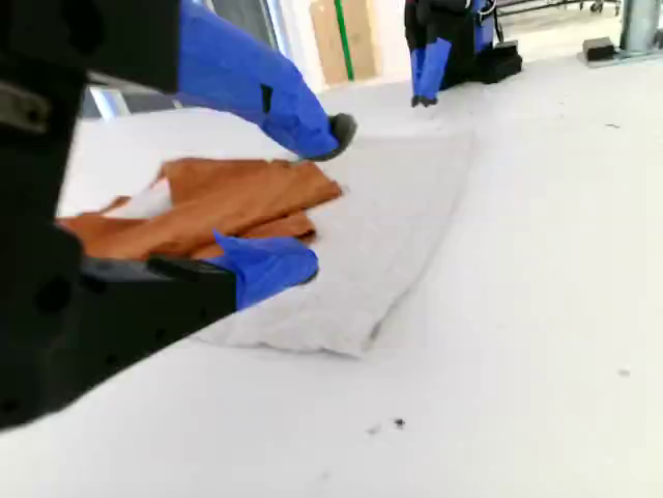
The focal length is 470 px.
The spot at pixel [478, 75] — depth? Tell me briefly.
Answer:
The spot at pixel [478, 75] has a depth from the camera of 60.0 cm.
How far off is the spot at pixel [470, 77] from whoever took this picture? Tell me briefly.
Answer:
The estimated depth of the spot at pixel [470, 77] from the camera is 60.8 cm.
What is the depth value of the spot at pixel [420, 50]? Tell me briefly.
Answer:
The camera is separated from the spot at pixel [420, 50] by 54.7 cm.
What's the z-distance of the spot at pixel [453, 61] from the camera? Tell me briefly.
Answer:
The distance from the camera to the spot at pixel [453, 61] is 59.4 cm.
